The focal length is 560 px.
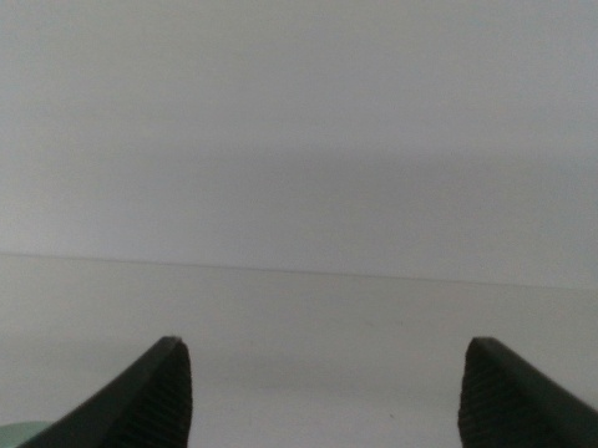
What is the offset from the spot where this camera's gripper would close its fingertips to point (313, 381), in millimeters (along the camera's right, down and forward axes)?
(7, 118, 415)

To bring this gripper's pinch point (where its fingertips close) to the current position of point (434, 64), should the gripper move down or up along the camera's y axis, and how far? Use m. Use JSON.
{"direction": "up", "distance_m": 0.191}

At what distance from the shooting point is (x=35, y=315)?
636 mm

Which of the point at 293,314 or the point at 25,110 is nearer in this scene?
the point at 293,314

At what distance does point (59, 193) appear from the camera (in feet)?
2.35

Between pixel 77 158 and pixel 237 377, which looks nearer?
pixel 237 377

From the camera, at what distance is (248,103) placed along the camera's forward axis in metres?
0.61

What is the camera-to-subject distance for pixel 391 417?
0.49m

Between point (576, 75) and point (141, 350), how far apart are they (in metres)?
0.51

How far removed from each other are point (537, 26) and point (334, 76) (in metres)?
0.20

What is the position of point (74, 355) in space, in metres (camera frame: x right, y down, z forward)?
(-0.229, 0.134, 0.577)

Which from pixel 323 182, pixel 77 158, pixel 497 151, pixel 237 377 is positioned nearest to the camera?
pixel 237 377

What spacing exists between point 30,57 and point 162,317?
32.7cm

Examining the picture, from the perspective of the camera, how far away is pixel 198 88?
2.019ft

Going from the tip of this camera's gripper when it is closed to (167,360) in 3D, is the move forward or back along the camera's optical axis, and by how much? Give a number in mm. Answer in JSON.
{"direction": "back", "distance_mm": 18}

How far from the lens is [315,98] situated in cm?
59.8

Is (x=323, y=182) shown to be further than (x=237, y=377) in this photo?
Yes

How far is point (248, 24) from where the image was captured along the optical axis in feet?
1.88

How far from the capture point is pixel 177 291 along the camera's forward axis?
0.67m

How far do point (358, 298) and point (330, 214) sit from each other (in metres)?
0.10

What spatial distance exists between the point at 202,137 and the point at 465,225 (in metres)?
0.31

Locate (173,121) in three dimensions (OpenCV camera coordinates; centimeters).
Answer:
(-14.2, -11.6, 63.9)

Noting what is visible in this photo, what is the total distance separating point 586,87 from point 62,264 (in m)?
0.63

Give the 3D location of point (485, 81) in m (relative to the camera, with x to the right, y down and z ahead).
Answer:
(0.185, -0.142, 0.562)

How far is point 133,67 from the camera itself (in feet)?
2.03

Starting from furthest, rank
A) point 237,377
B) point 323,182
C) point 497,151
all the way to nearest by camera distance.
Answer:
point 323,182 → point 497,151 → point 237,377

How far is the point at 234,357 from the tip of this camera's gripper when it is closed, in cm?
46.5
